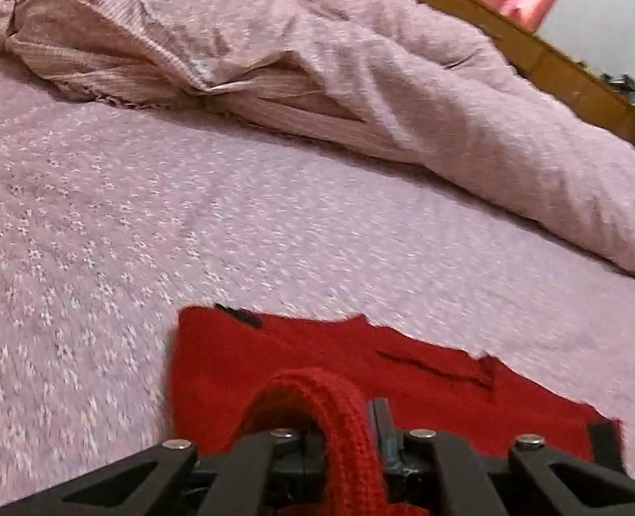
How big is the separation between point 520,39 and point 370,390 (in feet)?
7.705

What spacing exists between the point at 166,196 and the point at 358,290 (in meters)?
0.217

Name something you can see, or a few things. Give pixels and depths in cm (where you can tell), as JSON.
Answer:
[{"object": "small red knitted garment", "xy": [289, 364]}, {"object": "pink flowered bedsheet", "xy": [29, 227], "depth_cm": 36.6}, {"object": "rumpled pink duvet", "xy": [289, 38], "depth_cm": 59.1}]

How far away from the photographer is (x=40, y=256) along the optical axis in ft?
1.141

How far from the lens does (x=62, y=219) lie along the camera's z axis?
1.281 ft

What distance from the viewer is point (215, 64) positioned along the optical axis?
0.599 metres

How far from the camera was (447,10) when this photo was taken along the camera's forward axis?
2073 mm

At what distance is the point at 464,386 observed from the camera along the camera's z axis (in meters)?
0.417

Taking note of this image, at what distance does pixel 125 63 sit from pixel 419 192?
1.487 ft

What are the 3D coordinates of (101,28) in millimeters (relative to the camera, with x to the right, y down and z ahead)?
(-276, -293, 526)

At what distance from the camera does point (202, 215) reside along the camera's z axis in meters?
0.476

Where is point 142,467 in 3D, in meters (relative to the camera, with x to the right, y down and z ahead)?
(-0.035, 0.040, 0.085)

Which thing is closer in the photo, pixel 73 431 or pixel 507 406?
pixel 73 431

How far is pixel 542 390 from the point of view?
0.442 metres

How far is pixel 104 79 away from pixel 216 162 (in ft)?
0.634

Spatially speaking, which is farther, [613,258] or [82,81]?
[613,258]

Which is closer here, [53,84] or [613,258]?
[53,84]

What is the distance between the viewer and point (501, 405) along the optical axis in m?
0.407
